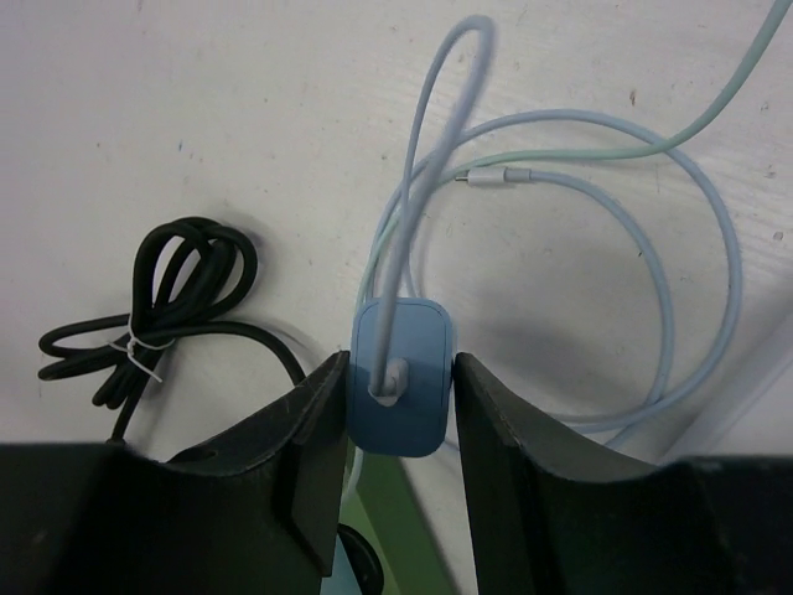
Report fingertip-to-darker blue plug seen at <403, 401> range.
~1.5 cm

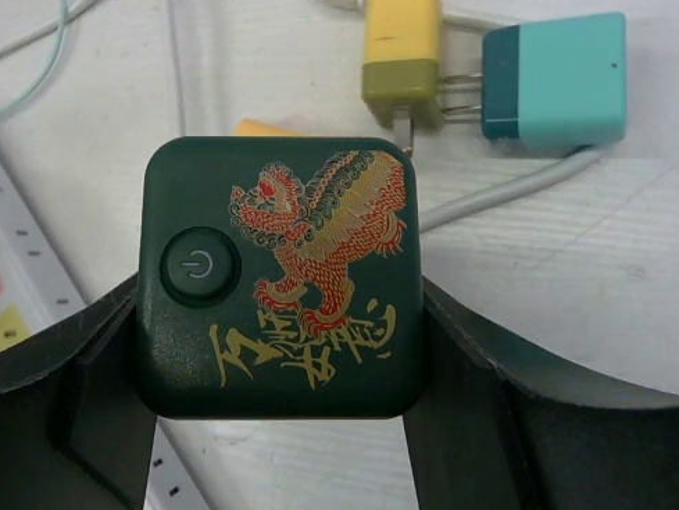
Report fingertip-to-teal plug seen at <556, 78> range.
~11.3 cm

